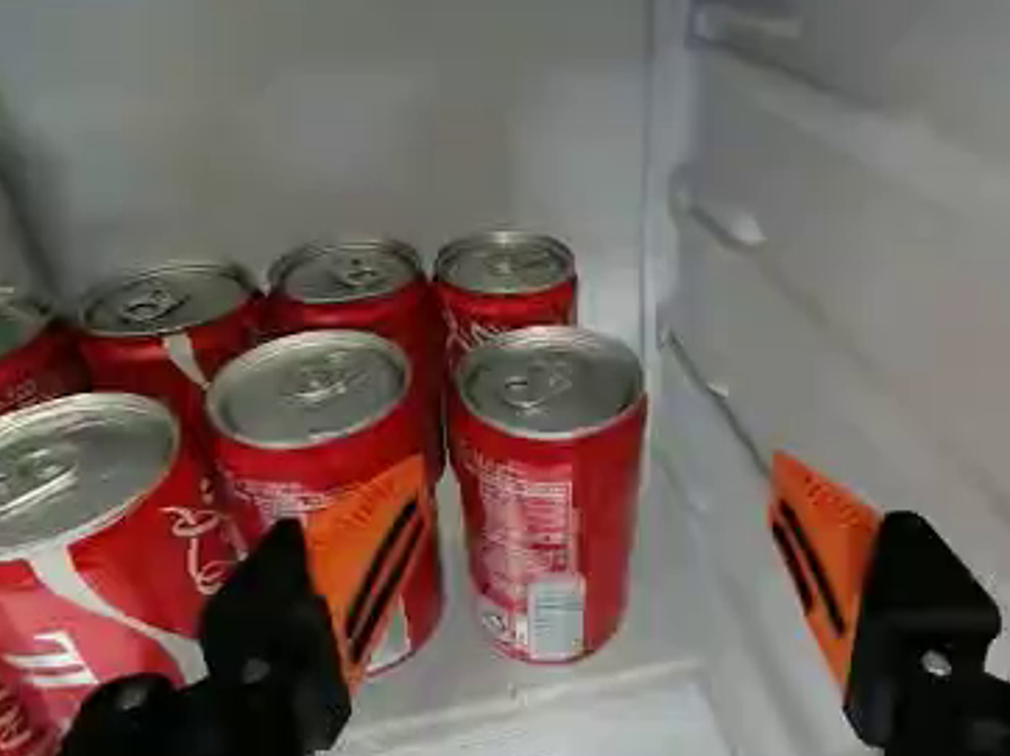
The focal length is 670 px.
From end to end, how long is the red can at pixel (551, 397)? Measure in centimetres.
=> 11.0 centimetres
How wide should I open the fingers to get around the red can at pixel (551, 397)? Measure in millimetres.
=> 51 millimetres
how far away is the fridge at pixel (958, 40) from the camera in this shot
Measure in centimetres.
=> 17.5 centimetres
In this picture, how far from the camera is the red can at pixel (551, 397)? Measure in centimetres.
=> 18.7 centimetres
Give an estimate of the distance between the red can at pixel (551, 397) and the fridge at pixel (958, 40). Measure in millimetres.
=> 144 millimetres
